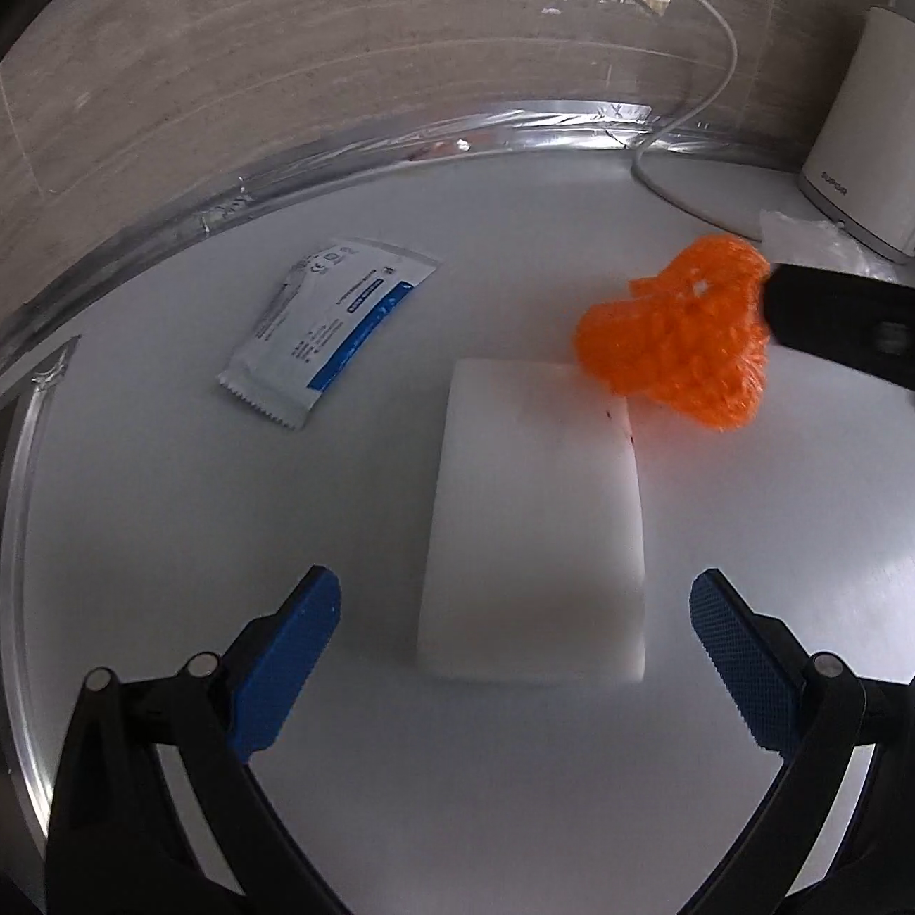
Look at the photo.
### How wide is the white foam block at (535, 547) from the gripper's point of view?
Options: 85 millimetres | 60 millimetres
60 millimetres

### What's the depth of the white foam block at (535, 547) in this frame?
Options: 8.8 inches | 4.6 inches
4.6 inches

